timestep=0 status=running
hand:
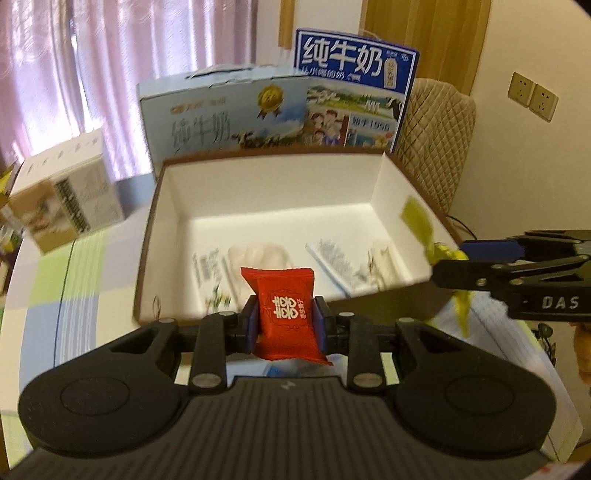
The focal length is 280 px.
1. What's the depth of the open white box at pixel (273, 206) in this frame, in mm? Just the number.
446
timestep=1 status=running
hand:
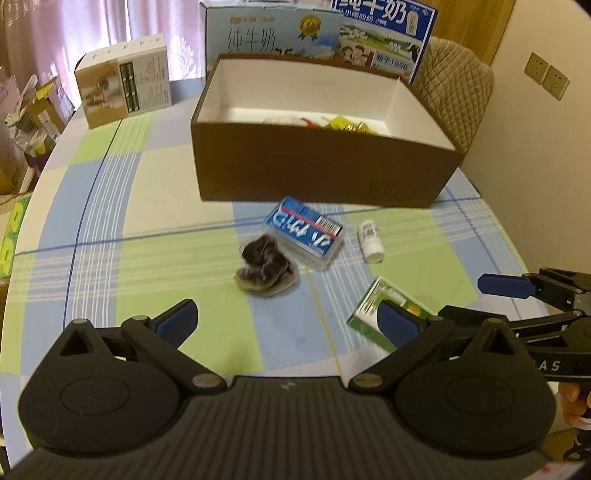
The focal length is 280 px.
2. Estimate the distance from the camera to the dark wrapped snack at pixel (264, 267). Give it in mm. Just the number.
263
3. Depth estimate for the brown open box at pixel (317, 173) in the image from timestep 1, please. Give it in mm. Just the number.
320
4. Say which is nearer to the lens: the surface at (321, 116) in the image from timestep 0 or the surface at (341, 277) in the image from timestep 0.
surface at (341, 277) in the image from timestep 0
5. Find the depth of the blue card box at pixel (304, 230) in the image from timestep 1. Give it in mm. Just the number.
300
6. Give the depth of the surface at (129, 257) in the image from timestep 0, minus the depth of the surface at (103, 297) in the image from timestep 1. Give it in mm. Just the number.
116
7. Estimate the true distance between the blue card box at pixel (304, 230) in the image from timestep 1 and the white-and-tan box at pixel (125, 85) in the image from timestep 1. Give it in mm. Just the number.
425
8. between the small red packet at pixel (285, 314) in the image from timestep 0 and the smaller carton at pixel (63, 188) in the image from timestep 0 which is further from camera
smaller carton
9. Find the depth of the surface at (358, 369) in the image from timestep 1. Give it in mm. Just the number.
244
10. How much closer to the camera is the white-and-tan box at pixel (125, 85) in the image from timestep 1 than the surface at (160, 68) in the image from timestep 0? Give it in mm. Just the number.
639
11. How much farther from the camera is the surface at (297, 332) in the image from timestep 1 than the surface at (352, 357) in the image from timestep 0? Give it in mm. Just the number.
191
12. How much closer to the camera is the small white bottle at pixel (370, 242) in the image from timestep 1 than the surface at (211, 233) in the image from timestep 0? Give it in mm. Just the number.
101
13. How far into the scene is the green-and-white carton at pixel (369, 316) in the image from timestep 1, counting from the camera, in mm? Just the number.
246
